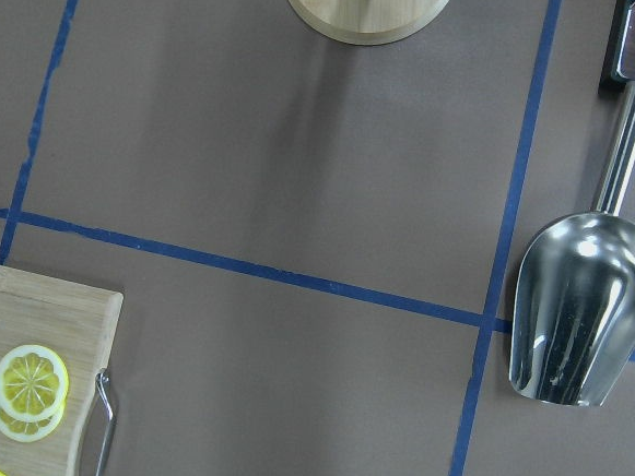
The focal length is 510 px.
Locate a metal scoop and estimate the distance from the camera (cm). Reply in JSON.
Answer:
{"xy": [576, 309], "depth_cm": 35.8}

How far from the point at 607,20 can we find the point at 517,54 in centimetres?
7.8

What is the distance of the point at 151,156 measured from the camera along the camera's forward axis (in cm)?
42.4

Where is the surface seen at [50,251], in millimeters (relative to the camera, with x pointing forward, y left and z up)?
(423, 223, -11)

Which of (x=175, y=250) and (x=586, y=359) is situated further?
(x=175, y=250)

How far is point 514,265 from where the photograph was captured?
1.301ft

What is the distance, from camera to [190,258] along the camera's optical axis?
415 mm

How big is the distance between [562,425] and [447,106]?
0.27 meters

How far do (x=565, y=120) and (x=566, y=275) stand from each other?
0.13m

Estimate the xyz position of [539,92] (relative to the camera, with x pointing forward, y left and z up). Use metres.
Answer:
(0.406, -0.179, 0.118)

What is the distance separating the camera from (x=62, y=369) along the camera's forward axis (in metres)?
0.39

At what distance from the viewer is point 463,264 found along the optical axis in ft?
1.31

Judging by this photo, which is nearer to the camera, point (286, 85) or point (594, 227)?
point (594, 227)

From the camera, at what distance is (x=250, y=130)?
420 millimetres

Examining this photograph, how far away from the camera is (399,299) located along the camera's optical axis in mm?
400

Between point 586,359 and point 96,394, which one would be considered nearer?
point 586,359

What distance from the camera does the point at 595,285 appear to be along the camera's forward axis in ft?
1.16

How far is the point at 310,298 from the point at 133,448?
0.19m
